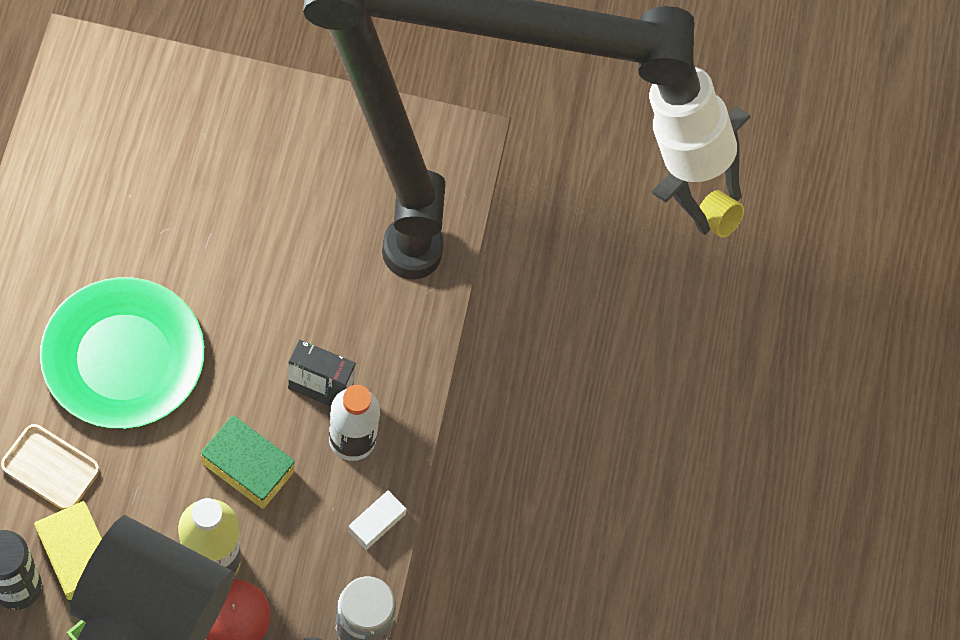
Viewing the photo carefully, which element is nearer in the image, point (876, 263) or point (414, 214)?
point (414, 214)

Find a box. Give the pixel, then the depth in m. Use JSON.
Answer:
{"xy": [319, 373], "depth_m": 2.175}

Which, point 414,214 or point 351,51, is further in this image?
point 414,214

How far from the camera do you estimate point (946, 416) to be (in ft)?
10.421

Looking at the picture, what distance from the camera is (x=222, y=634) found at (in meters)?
2.084

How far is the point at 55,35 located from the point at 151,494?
0.599m

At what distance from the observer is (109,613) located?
1.521 meters

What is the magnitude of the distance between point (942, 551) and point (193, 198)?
4.586 ft

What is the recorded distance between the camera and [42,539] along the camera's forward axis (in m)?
2.136

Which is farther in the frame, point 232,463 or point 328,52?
point 328,52

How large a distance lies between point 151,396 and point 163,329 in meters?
0.083

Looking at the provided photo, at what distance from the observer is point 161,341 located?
89.07 inches

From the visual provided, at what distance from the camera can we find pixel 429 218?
7.153ft

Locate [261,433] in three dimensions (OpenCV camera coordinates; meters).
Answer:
(-0.248, 0.129, 2.236)

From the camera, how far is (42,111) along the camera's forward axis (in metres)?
2.363

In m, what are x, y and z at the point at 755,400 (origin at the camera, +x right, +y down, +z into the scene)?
(0.441, 0.129, 3.155)

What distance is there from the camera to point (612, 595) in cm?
301.0

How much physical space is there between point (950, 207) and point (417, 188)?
1.464m
